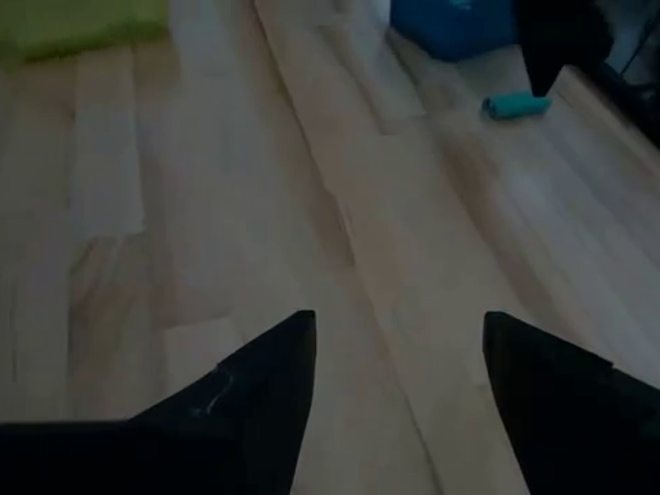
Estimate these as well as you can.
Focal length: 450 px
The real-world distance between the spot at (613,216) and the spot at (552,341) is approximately 38 centimetres.
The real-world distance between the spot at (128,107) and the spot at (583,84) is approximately 51 centimetres.
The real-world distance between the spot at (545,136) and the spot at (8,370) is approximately 48 centimetres.
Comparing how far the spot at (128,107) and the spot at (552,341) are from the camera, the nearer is the spot at (552,341).
